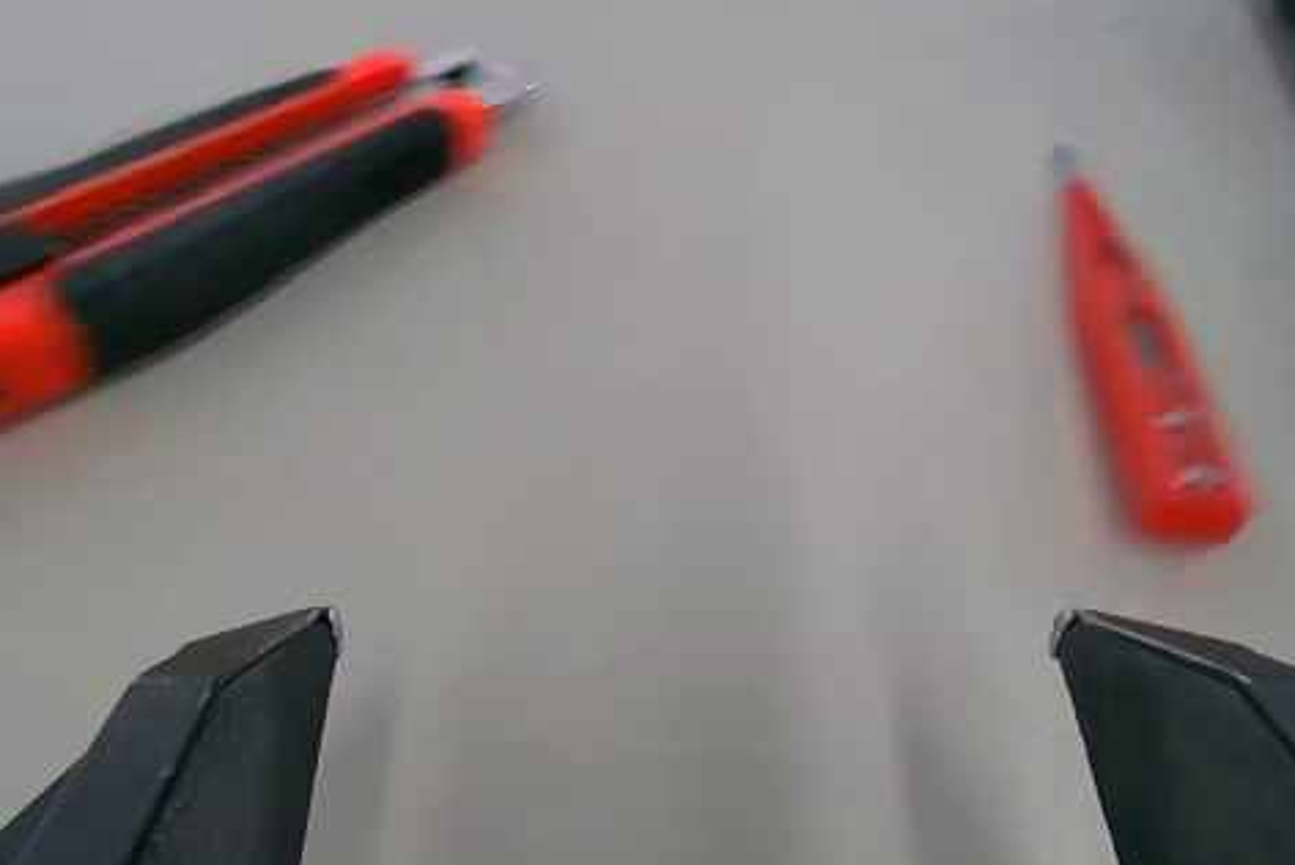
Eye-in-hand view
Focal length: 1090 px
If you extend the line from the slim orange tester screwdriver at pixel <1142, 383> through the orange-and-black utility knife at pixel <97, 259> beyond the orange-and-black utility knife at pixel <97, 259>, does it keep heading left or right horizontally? left
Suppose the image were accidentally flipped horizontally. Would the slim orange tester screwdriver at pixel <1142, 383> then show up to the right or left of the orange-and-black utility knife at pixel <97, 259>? left
